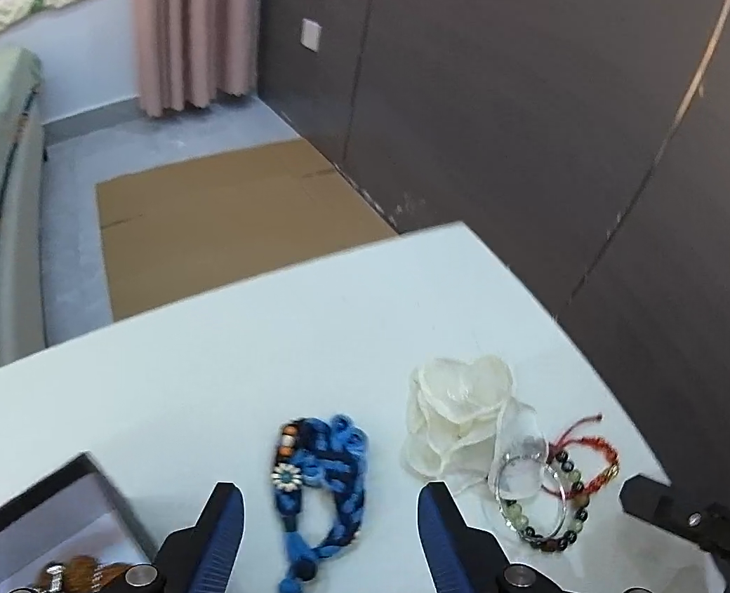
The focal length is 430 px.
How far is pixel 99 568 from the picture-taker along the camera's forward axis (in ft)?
0.42

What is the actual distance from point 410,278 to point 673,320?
0.46 m

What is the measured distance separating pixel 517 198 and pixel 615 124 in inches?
9.58

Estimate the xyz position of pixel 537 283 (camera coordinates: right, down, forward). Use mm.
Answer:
(308, -33, 735)

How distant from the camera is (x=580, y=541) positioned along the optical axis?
0.19m

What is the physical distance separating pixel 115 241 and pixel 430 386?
3.124 ft

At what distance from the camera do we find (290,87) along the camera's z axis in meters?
1.34

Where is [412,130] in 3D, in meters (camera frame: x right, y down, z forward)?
(0.109, -0.374, 0.917)

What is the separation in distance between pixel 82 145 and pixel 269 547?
5.217ft

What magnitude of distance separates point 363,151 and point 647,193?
0.75 meters

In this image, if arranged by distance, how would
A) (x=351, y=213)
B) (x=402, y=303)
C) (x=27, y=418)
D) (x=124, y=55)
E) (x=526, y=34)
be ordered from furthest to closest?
(x=124, y=55), (x=351, y=213), (x=526, y=34), (x=402, y=303), (x=27, y=418)

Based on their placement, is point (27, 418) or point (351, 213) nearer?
point (27, 418)

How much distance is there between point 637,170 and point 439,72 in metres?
0.44

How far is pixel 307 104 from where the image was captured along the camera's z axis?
4.185 feet

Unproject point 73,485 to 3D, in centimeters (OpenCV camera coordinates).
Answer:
(-11.6, 7.0, 13.1)

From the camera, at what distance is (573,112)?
572 millimetres

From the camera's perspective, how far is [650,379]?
0.56 m

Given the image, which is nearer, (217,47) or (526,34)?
(526,34)

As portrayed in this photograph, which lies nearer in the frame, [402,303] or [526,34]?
[402,303]

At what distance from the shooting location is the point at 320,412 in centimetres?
22.5

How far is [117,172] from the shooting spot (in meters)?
1.13

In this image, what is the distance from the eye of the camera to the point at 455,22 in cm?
70.0

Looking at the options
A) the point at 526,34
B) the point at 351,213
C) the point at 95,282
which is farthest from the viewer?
the point at 351,213
